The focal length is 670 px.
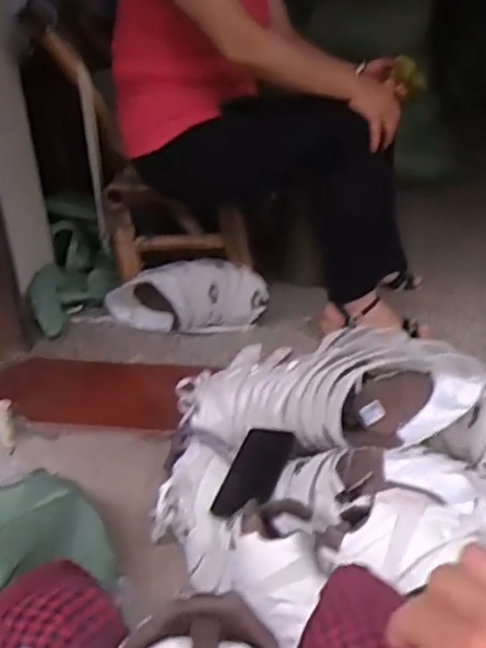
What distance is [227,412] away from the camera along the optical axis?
1004 millimetres

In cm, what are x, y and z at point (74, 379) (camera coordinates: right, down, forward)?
(-32.7, 10.8, 130.2)

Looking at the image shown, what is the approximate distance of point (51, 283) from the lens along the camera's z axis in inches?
58.14

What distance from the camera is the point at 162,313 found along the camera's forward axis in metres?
1.467

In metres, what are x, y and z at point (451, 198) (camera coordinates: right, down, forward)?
(0.646, -0.390, 2.098)

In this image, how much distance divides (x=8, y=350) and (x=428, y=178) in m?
1.418

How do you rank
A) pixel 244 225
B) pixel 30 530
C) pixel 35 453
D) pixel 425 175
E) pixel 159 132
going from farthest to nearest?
pixel 425 175
pixel 244 225
pixel 159 132
pixel 35 453
pixel 30 530

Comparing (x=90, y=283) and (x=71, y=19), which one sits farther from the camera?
(x=90, y=283)

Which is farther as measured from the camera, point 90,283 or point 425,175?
point 425,175

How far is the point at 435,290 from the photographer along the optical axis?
1496 mm

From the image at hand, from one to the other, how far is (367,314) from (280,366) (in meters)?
0.332

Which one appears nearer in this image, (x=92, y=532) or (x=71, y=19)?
(x=92, y=532)

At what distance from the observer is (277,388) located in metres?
1.000

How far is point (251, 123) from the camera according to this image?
135.6 centimetres

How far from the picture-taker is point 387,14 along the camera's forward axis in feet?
7.419

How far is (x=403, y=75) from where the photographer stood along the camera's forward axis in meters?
1.172

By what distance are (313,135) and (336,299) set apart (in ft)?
1.183

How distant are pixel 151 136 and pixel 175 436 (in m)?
0.598

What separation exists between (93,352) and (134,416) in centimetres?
15.7

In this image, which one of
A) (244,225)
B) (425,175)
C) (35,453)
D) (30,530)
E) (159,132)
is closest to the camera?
(30,530)

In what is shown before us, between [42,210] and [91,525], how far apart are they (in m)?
0.897

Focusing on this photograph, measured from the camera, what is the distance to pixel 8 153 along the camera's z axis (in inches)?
51.55

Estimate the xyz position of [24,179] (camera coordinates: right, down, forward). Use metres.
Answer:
(-0.455, -0.301, 1.407)
